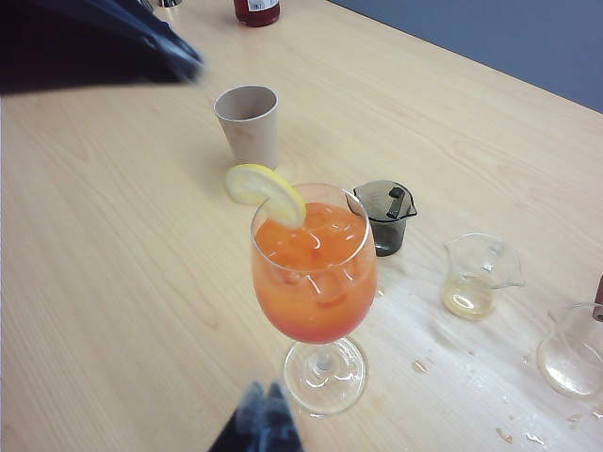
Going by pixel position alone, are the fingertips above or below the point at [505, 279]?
Below

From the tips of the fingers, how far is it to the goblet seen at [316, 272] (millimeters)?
127 millimeters

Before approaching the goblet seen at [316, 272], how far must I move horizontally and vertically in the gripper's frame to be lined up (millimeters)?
Right: 11 millimeters and down: 55 millimeters

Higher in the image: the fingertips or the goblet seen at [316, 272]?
The goblet seen at [316, 272]

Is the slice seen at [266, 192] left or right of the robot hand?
Left

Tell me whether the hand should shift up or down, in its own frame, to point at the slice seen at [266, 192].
Down

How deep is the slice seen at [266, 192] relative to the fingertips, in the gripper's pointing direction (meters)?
0.147 meters

